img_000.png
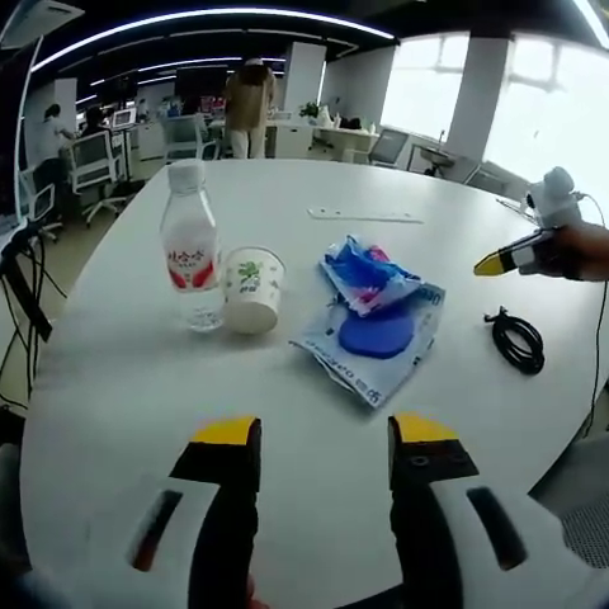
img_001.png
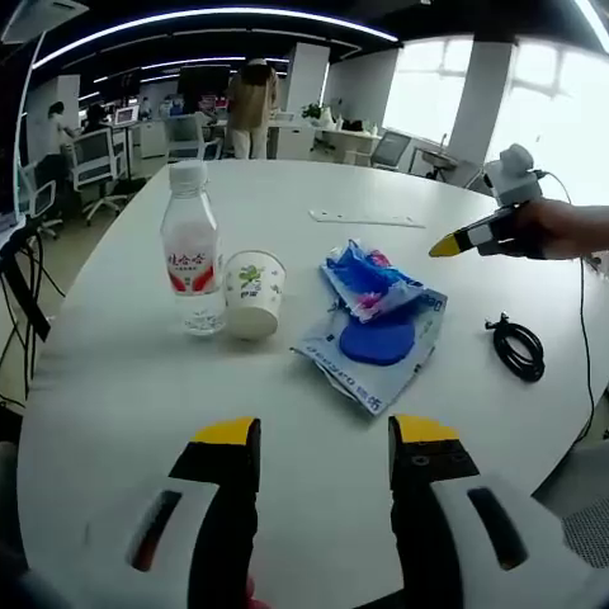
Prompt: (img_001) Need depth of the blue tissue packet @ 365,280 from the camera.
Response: Approximately 0.339 meters.

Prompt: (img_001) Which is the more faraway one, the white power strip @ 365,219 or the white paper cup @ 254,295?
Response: That would be the white power strip.

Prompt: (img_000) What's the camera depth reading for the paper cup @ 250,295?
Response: Around 0.249 meters.

